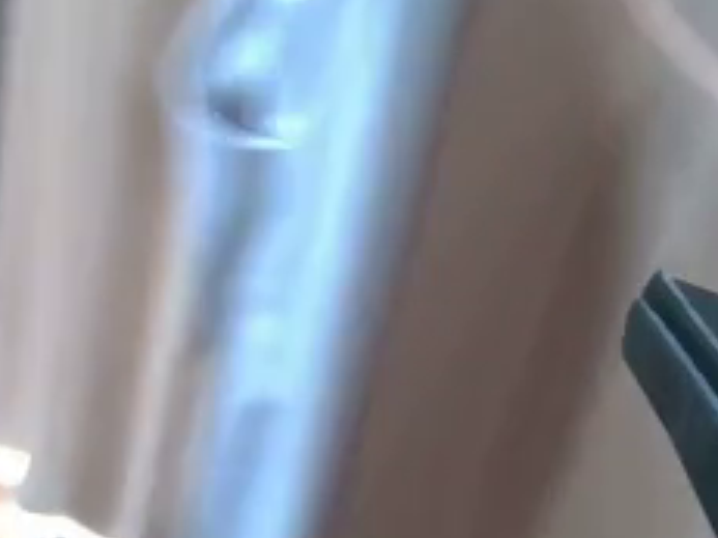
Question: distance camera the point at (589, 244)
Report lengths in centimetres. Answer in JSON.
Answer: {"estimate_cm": 74.5}

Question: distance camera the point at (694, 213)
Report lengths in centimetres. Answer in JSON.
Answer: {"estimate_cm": 71.3}

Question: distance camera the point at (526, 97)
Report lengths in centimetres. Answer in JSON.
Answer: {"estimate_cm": 72.1}

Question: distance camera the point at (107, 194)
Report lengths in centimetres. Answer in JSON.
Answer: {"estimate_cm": 95.3}

